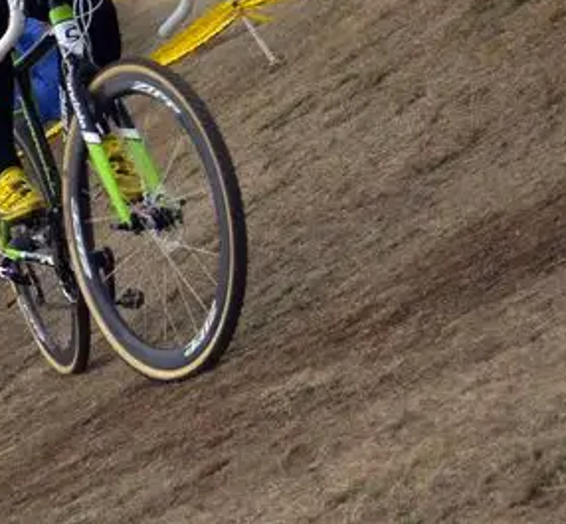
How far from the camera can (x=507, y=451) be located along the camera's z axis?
13.4 ft

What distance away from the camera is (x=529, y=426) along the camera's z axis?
13.7 feet

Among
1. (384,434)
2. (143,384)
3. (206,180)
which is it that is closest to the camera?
(384,434)

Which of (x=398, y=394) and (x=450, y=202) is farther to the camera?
(x=450, y=202)

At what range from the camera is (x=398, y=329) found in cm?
576

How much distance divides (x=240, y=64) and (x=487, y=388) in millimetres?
11984

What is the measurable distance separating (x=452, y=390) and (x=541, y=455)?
0.85m

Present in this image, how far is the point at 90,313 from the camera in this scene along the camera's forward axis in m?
7.06

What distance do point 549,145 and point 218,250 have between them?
2.08m

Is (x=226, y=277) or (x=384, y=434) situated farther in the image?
(x=226, y=277)

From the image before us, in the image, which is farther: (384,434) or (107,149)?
(107,149)

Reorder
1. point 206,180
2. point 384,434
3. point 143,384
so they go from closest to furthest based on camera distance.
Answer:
point 384,434 → point 206,180 → point 143,384

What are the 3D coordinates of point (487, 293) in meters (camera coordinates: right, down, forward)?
(0.70, 0.11, 5.62)

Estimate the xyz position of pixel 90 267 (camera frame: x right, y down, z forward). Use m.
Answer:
(-0.77, 0.02, 6.38)

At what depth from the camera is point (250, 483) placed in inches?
197

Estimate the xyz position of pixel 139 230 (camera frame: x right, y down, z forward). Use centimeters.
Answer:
(-55, -12, 611)

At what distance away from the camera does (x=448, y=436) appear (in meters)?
4.42

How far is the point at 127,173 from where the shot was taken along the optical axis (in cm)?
613

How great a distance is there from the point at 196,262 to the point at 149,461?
77 centimetres

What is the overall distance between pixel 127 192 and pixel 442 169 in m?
2.20

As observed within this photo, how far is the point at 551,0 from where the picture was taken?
9548 millimetres

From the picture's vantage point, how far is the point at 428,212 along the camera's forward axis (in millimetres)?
7214

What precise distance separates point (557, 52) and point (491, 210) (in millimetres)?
2176
